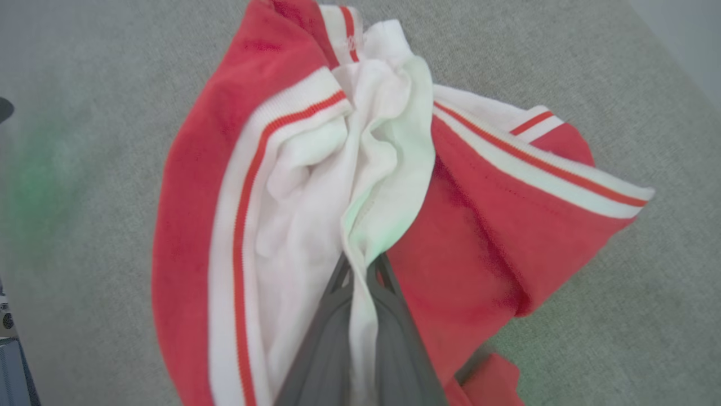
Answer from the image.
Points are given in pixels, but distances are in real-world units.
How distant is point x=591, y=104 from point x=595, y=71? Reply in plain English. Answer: The segment joining point x=595, y=71 and point x=591, y=104 has a length of 21 millimetres.
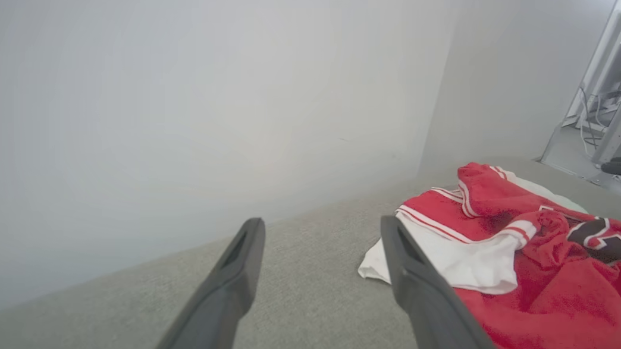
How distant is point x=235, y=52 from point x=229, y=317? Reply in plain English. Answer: The segment joining point x=229, y=317 and point x=235, y=52 has a length of 376 millimetres.
